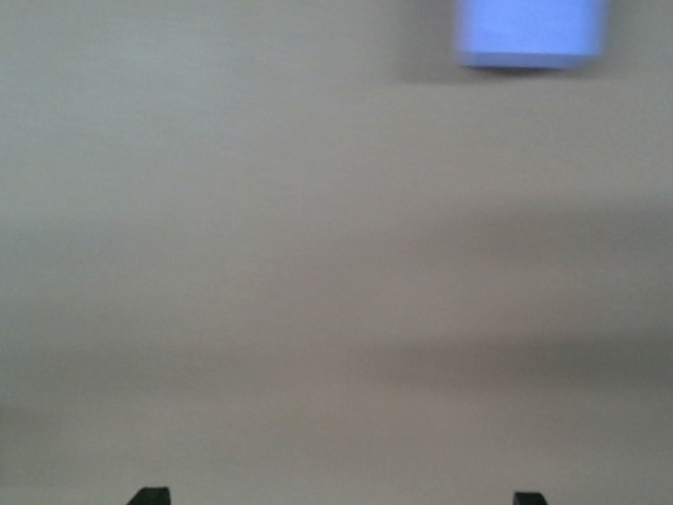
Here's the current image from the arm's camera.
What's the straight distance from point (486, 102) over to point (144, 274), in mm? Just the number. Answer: 242
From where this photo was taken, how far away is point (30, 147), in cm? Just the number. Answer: 38.4
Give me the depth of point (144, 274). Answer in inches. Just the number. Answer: 15.4
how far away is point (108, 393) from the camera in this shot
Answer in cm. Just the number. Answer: 41.4
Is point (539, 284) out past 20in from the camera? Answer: no
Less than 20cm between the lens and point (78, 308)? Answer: no
